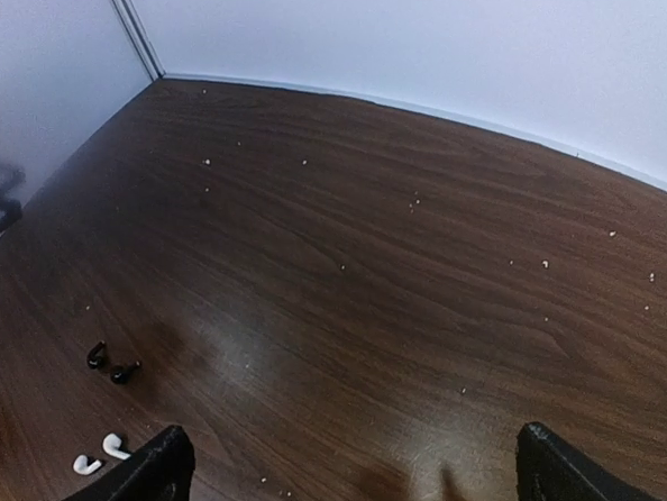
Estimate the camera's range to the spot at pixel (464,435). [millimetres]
238 millimetres

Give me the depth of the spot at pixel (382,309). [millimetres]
310 millimetres

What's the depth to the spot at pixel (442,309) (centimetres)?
29.8 centimetres

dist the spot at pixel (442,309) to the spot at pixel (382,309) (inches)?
2.0 inches

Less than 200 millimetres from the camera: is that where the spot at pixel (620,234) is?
no

